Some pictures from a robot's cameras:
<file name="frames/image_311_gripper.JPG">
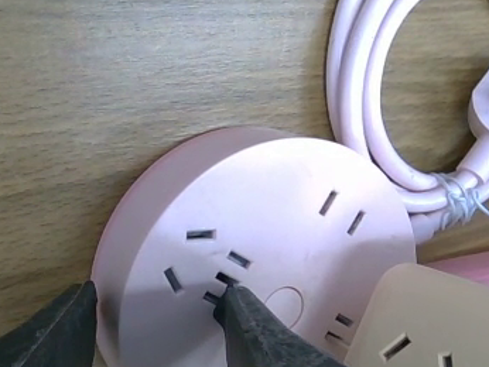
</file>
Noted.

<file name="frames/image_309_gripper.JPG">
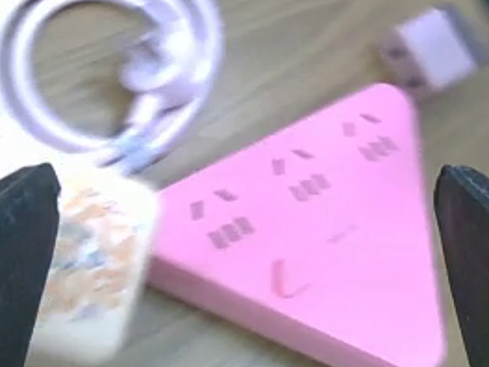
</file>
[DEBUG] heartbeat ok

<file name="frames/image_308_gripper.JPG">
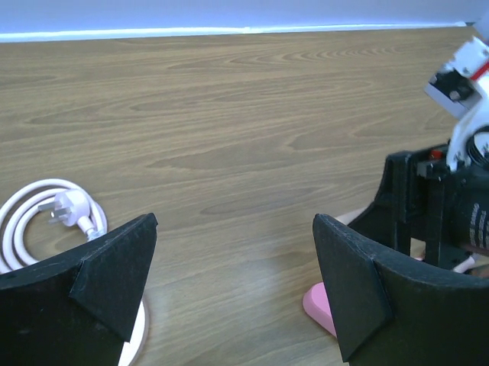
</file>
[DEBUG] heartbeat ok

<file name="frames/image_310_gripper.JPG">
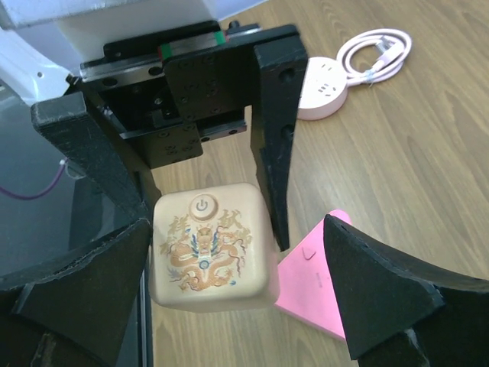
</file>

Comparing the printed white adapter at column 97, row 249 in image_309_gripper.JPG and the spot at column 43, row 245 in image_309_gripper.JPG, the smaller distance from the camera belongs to the spot at column 43, row 245 in image_309_gripper.JPG.
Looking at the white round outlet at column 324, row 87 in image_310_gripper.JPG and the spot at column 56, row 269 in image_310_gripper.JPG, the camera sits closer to the spot at column 56, row 269 in image_310_gripper.JPG.
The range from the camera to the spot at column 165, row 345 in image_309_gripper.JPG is 30.1 centimeters.
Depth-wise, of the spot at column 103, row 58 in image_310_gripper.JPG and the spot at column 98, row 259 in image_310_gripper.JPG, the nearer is the spot at column 98, row 259 in image_310_gripper.JPG.
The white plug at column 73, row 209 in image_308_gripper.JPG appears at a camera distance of 29.0 centimeters.
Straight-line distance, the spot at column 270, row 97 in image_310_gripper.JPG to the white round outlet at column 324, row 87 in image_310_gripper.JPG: 33.7 centimeters.
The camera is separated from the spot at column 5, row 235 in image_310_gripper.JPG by 54.5 centimeters.
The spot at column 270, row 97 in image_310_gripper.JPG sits 13.4 centimeters from the camera.
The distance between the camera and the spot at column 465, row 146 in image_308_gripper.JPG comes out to 19.9 centimeters.
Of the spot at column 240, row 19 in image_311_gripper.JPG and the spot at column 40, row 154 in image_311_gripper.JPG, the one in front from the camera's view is the spot at column 40, row 154 in image_311_gripper.JPG.
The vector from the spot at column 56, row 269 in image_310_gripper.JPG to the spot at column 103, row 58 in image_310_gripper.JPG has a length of 8.8 centimeters.
